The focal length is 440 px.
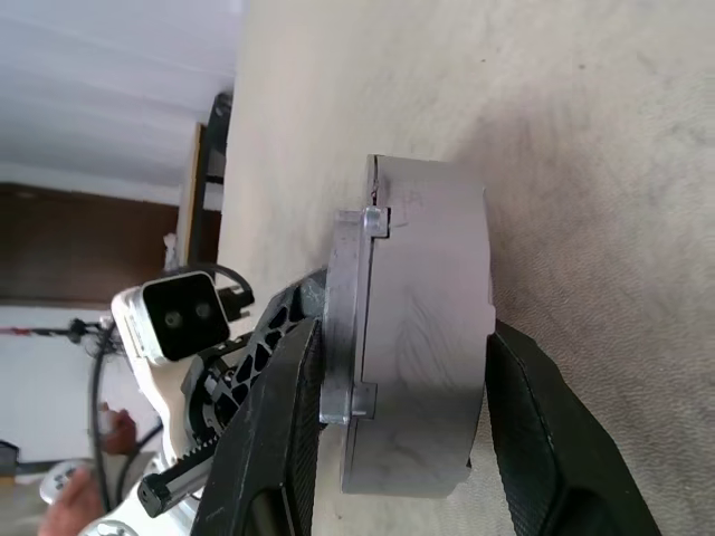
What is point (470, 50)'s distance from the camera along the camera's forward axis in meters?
0.161

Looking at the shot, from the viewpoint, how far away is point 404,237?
0.088 metres

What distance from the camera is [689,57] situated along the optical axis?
0.299ft

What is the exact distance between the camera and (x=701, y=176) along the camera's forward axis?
0.285ft

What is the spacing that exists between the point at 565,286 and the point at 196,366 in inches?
6.19

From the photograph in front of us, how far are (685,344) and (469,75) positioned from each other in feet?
0.379

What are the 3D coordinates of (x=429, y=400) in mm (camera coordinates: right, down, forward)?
(15, 25, 83)

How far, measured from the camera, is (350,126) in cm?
25.5

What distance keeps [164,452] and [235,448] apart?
158 millimetres

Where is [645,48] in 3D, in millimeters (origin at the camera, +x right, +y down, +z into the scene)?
(68, -51, 100)

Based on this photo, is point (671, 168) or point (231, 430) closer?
point (231, 430)

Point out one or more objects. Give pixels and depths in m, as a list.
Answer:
- lid (343,313): 0.091 m
- housing (430,325): 0.083 m

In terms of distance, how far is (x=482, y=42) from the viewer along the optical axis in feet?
0.509

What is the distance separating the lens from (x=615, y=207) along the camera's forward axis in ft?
0.336

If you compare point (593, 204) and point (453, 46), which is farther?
point (453, 46)

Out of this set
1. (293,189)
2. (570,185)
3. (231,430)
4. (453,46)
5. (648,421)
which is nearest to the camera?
(231,430)

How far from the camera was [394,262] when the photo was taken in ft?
0.281

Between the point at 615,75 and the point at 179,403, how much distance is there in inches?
8.08
